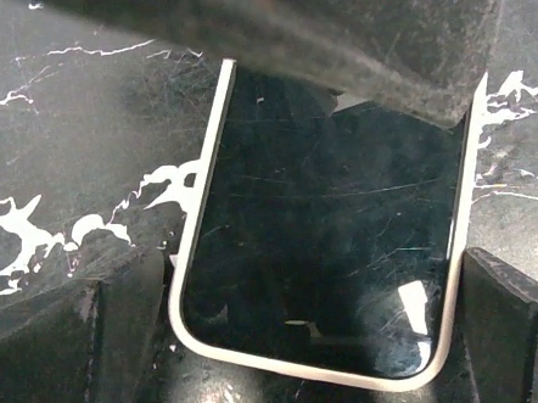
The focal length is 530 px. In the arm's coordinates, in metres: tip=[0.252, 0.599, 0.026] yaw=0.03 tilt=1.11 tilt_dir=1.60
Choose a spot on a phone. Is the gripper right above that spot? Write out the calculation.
Phone: at (324, 244)
Going straight down, the gripper lands at: (307, 258)
Offset right in the picture ≈ 0.005 m
Offset up in the picture ≈ 0.004 m
Picture right, in the arm's axes = (cos(yaw), sin(yaw)) = (cos(0.03), sin(0.03)) = (1.000, 0.030)
Picture up, in the arm's axes = (-sin(yaw), cos(yaw)) = (-0.030, 1.000)
Move = offset right × picture right + offset up × picture up = 0.005 × (1.000, 0.030) + 0.004 × (-0.030, 1.000) = (0.005, 0.004) m
Goal = tip + move = (0.252, 0.599) + (0.005, 0.004) = (0.257, 0.603) m
Distance to move = √(0.005² + 0.004²) = 0.006 m
Lined up (within 0.02 m)? 0.006 < 0.02, so yes
